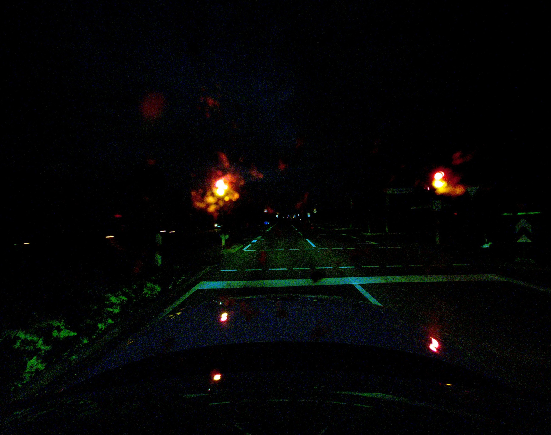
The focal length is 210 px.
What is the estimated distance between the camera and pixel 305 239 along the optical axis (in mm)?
13835

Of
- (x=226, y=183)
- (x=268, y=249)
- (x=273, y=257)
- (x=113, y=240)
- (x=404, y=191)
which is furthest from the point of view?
(x=404, y=191)

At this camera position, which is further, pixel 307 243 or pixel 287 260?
pixel 307 243

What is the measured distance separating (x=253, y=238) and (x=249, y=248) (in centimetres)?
506

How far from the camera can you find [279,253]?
28.2ft

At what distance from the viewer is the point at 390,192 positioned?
17578 millimetres

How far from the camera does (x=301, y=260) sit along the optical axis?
720cm

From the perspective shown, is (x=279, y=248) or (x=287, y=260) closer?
(x=287, y=260)

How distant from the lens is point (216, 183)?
10561 millimetres

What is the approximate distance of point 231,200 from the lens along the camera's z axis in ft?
36.2

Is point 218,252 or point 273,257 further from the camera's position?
point 218,252

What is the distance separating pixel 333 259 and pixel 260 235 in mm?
11819

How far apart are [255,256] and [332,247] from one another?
415cm

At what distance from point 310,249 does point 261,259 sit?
2.96 meters

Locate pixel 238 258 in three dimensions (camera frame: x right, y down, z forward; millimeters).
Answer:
(-1559, 1580, 7866)

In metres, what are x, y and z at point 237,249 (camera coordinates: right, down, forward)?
(-2.00, 1.56, 9.91)

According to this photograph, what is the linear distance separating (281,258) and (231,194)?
16.8ft

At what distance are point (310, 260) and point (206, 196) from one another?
3197 cm

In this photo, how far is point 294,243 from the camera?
40.1ft

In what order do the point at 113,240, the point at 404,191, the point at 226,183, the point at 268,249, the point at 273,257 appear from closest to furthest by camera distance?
the point at 273,257, the point at 268,249, the point at 226,183, the point at 113,240, the point at 404,191

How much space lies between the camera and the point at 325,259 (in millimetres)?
7287

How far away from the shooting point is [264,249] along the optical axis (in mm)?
9781

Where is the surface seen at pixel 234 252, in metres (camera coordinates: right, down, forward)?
(-2.03, 1.60, 9.36)
